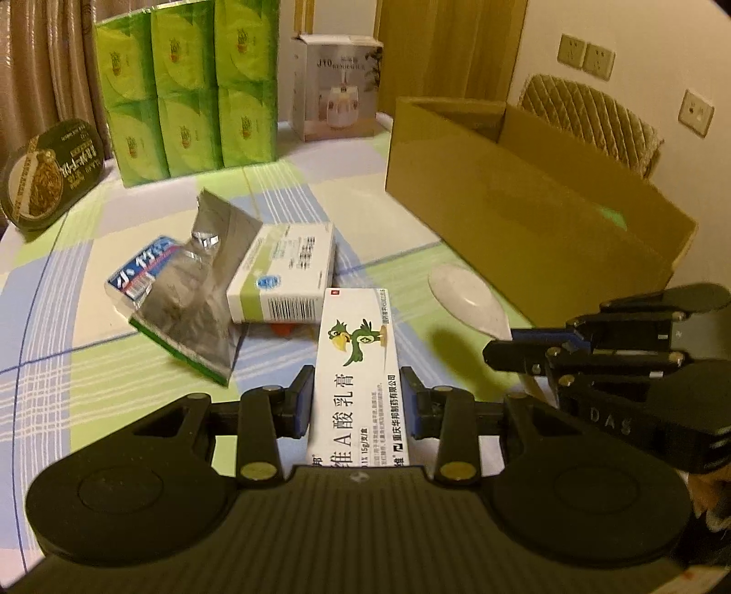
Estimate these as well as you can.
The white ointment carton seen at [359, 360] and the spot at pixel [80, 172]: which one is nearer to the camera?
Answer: the white ointment carton seen at [359, 360]
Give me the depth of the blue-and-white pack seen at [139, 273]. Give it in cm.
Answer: 24.9 centimeters
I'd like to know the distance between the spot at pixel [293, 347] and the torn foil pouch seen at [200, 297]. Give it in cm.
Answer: 8.0 centimeters
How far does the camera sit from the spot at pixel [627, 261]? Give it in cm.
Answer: 18.4 centimeters
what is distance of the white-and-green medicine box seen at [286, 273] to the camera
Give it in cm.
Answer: 24.8 centimeters
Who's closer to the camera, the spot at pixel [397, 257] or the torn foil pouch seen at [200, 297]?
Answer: the torn foil pouch seen at [200, 297]
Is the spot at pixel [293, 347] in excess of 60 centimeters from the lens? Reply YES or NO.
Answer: NO
